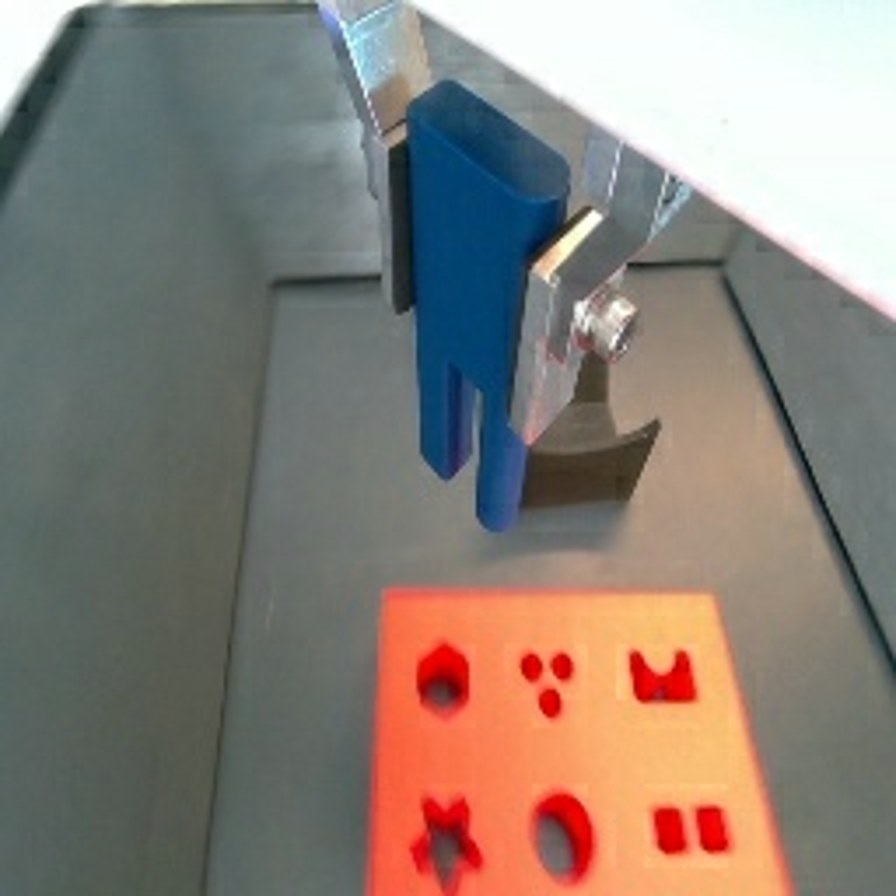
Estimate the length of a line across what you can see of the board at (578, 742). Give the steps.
Actual span ≈ 23.2 cm
Endpoints: (372, 742), (750, 742)
Apparent span = 750 - 372 = 378 px
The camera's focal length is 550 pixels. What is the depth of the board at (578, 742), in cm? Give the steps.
Distance from the camera = focal length * actual span / apparent span = 550 * 23.2 / 378 = 33.8 cm
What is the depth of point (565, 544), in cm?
45.1
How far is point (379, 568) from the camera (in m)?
0.436
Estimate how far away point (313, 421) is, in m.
0.502
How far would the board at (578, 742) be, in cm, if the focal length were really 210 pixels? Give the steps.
Distance from the camera = focal length * actual span / apparent span = 210 * 23.2 / 378 = 12.9 cm
